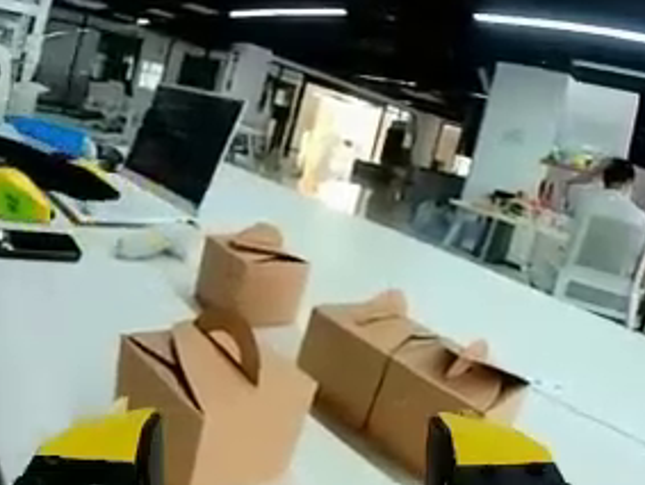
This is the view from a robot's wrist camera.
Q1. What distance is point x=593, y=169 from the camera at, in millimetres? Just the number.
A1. 3467

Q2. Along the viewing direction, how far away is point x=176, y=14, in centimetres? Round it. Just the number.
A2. 500

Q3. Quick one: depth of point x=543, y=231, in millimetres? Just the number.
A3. 3161

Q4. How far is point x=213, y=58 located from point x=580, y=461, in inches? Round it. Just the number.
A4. 214

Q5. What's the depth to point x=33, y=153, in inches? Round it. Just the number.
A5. 12

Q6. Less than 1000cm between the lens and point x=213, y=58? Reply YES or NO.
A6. YES

